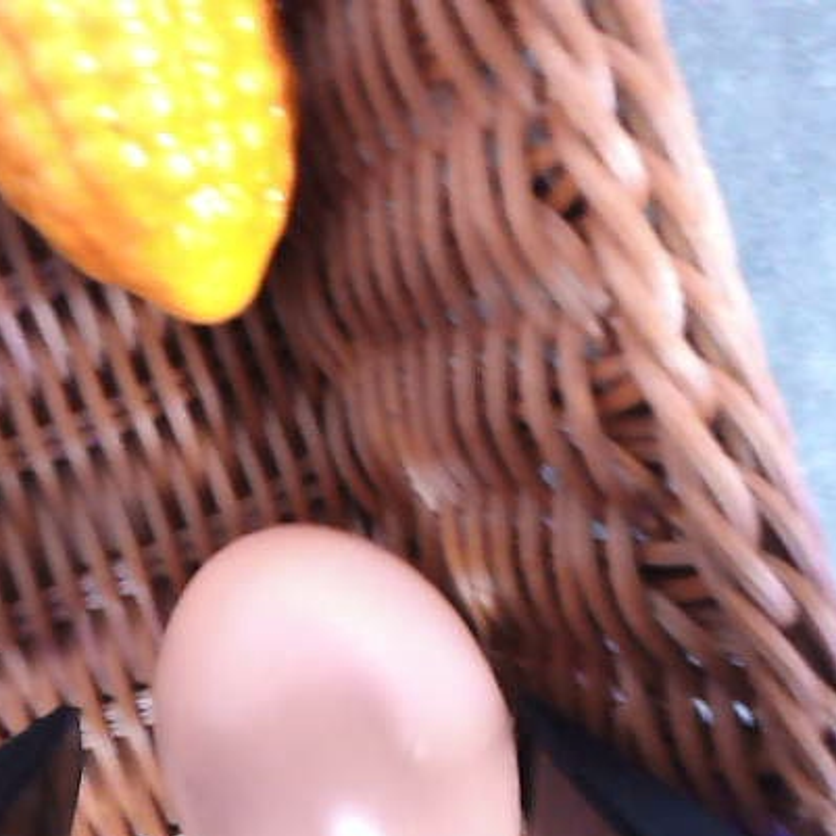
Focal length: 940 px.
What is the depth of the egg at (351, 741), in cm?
11.3
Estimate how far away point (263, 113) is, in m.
0.107
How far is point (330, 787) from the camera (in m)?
0.107
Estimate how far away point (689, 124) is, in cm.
9.2
